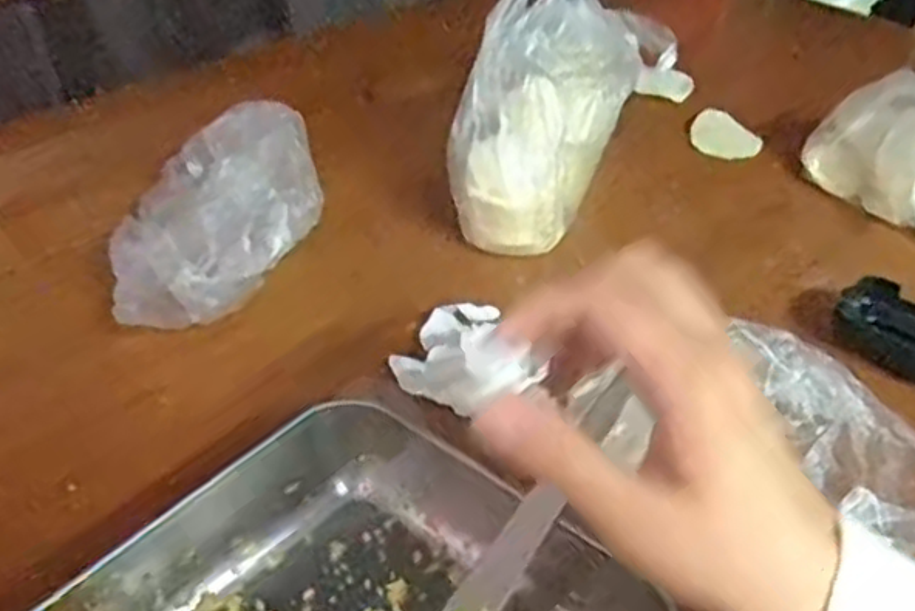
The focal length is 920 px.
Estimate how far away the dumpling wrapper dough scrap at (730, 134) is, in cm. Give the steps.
Edges: (689, 139), (762, 139)
Real size ≈ 5.5 cm
Size in pixels = 762 − 689 = 73 px
Depth = focal length × real size ÷ size in pixels = 920 × 5.5 ÷ 73 = 69.3 cm
